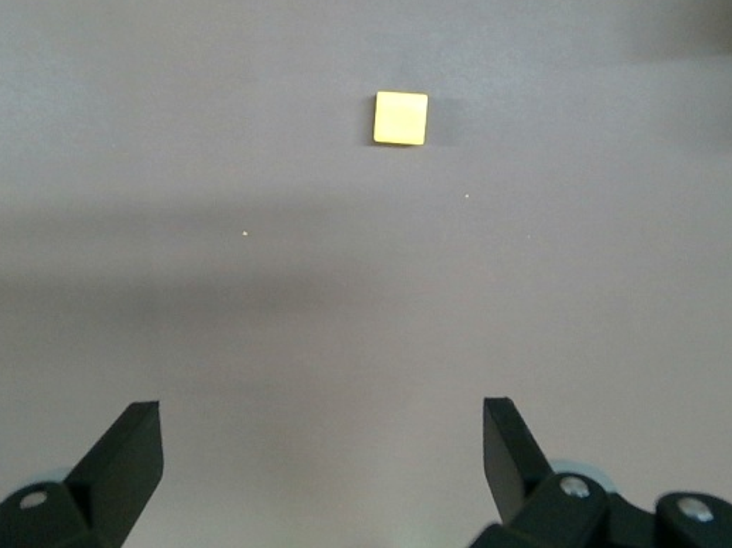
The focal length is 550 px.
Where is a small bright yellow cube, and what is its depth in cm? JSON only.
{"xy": [401, 115], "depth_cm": 56.0}
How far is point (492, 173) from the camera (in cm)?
59.2
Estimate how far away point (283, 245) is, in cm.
61.0
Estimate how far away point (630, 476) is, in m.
0.638
